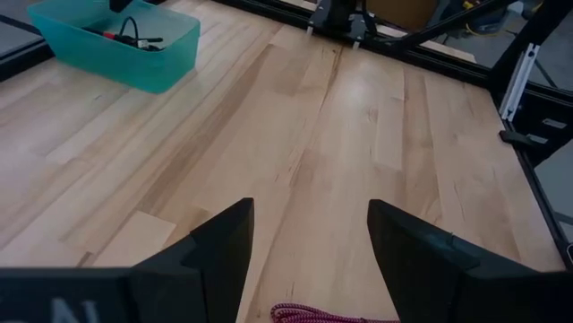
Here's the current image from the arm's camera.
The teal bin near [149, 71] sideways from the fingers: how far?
Left by 19.3 centimetres
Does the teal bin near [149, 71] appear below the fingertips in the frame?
No
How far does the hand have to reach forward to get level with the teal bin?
Roughly 29.9 centimetres
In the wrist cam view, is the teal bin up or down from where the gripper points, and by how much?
Up by 4.1 centimetres
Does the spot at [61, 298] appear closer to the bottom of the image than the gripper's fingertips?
Yes
